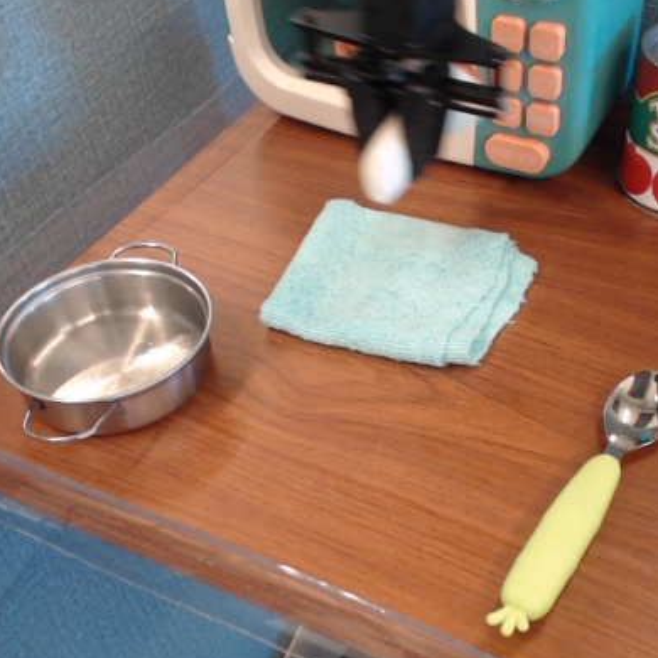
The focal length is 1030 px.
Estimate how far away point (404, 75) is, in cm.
46.3
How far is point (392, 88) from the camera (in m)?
0.47
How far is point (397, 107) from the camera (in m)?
0.49
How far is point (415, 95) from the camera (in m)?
0.45
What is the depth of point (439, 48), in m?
0.44
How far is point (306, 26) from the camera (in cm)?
46.0
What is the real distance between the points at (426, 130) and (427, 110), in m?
0.01
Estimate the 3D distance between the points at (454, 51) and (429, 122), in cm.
3.3
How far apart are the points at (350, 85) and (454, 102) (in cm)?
4.8
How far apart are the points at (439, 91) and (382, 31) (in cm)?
3.6
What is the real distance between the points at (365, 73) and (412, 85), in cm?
2.2
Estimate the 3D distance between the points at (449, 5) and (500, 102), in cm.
5.2
